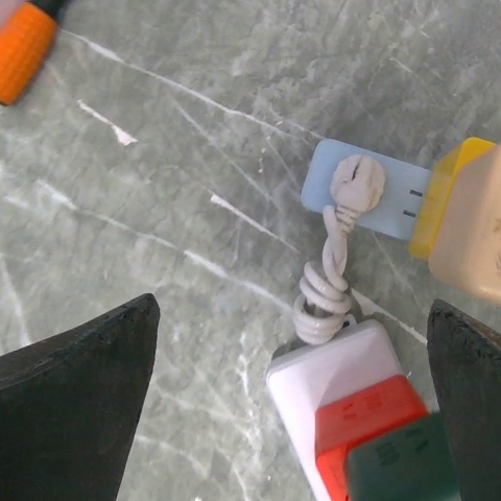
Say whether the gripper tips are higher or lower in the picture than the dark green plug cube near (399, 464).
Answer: higher
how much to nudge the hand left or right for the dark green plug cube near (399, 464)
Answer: 40 mm right
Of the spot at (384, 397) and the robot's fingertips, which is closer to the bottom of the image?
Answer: the spot at (384, 397)
